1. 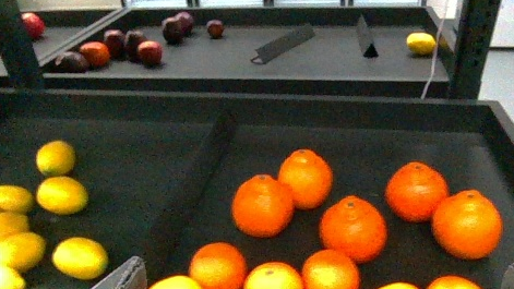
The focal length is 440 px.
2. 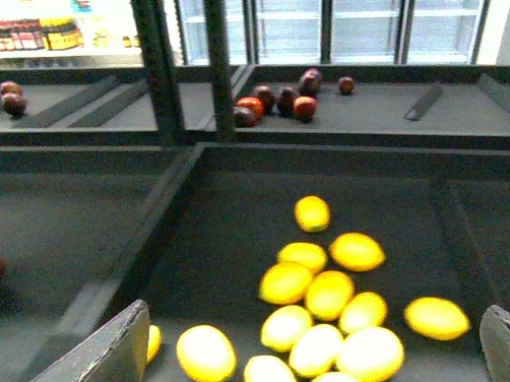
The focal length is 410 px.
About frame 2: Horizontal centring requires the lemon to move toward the left.
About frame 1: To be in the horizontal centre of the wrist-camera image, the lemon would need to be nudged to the right.
